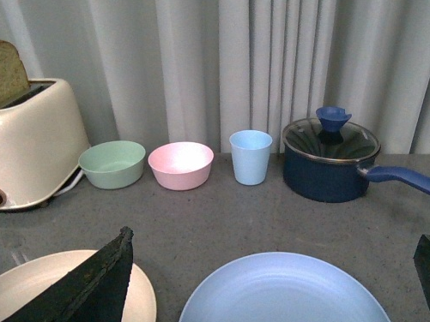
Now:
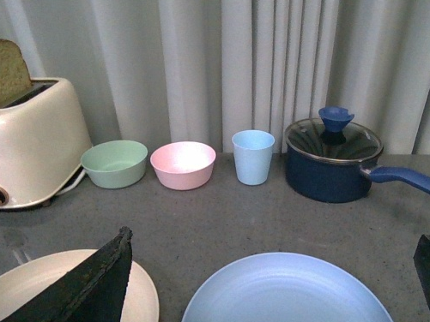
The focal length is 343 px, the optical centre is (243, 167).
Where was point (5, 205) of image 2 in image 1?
[3, 206]
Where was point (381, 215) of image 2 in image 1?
[379, 214]
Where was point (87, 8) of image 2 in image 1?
[85, 8]
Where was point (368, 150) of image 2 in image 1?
[365, 149]
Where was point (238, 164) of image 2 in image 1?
[235, 164]
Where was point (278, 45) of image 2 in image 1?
[275, 45]
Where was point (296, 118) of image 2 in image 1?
[294, 118]
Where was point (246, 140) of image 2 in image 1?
[244, 141]
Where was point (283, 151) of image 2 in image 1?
[281, 151]
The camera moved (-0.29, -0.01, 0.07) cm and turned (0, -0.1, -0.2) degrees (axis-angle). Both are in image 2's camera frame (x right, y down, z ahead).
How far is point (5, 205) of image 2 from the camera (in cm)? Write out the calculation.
Same point in image 1: (3, 206)
Lens distortion: small
Without the rotation = (3, 206) rotated by (0, 0.1, 0.2) degrees = (4, 205)
Disparity in x = 4 - 5 = -1 px, too small to triangulate
Estimated depth ≈ 51.6 cm
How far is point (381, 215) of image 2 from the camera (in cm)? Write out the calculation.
Same point in image 1: (379, 214)
Lens distortion: small
Without the rotation = (379, 214) rotated by (0, 0.1, 0.2) degrees = (380, 215)
Disparity in x = 380 - 381 = -1 px, too small to triangulate
Estimated depth ≈ 54.9 cm
